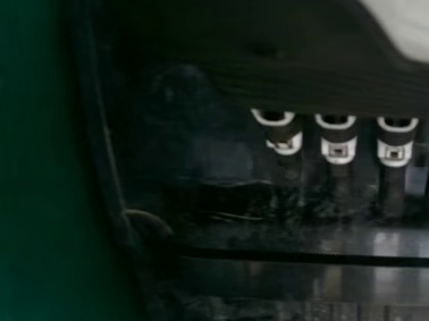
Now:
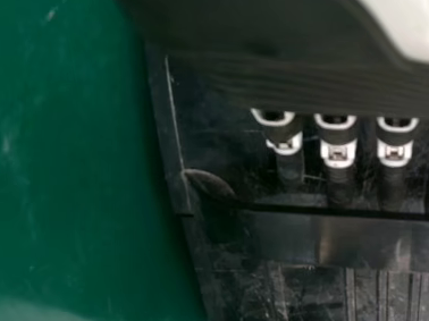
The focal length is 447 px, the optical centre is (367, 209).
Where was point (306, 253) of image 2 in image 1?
[239, 286]
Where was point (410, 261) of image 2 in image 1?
[327, 290]
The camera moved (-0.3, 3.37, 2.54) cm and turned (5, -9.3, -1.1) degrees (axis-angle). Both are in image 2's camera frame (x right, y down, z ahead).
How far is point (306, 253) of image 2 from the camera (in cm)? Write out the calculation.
In image 1: (239, 286)
Lens distortion: small
With the camera's turn undone = (239, 286) rotated by (-5, 9.3, 1.1) degrees = (311, 322)
Shift in y = 322 - 253 = 69 px
Pixels from centre = 322 - 209 = 113 px
Depth = (focal length * move down - pixels from centre * move ahead) / shift = (447 * 3.37 - 113 * 2.54) / 69 = (1506.39 - 287.02) / 69 = 1219.37 / 69 = 17.7 cm
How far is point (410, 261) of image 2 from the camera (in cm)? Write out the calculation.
In image 1: (327, 290)
Lens distortion: small
With the camera's turn undone = (327, 290) rotated by (-5, 9.3, 1.1) degrees = (398, 331)
Shift in y = 331 - 261 = 70 px
Pixels from centre = 331 - 209 = 122 px
Depth = (focal length * move down - pixels from centre * move ahead) / shift = (447 * 3.37 - 122 * 2.54) / 70 = (1506.39 - 309.88) / 70 = 1196.51 / 70 = 17.1 cm
